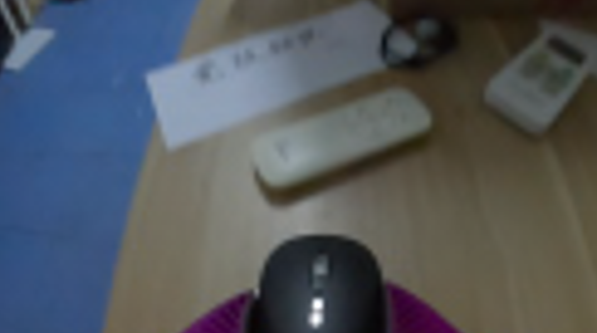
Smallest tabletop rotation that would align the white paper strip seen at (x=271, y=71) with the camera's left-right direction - 26°
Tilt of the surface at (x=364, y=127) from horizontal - 1°
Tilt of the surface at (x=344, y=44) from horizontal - 1°
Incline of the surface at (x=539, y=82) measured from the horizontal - 2°
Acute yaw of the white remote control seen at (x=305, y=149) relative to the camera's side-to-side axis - 23°
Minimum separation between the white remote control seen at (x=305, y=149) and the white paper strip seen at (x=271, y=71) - 3.5 centimetres
